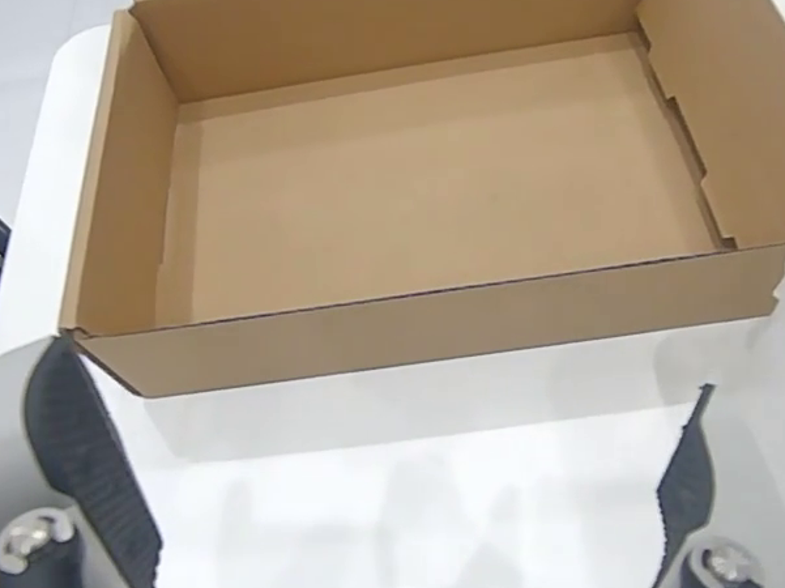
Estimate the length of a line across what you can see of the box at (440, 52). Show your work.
Physical size ≈ 31.7 cm
Opposite edges: (99, 99), (774, 7)
Size in pixels = √((774 − 99)² + (99 − 7)²) = 681 px
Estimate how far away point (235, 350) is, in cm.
26.2
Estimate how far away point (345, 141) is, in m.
0.355
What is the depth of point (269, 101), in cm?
37.3
